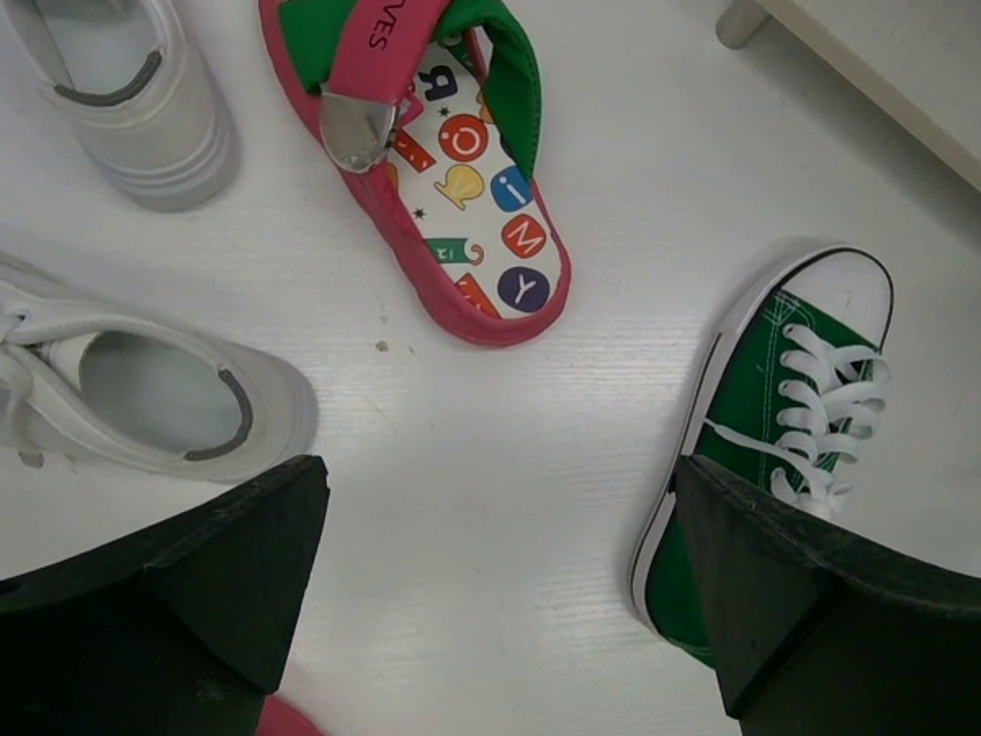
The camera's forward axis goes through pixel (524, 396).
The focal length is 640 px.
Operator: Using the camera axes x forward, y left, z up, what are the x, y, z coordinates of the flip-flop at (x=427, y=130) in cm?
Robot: (33.2, 5.1, 13.9)
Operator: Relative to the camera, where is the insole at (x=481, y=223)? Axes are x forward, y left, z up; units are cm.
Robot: (33.4, 2.3, 9.1)
